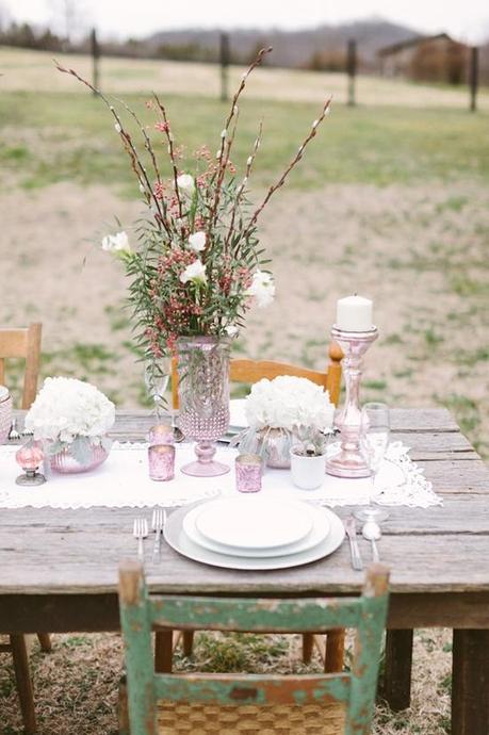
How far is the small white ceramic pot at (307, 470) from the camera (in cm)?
217.2
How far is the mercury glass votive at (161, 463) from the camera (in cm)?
224.4
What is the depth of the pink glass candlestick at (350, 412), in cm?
231.2
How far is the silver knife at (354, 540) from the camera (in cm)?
187.9
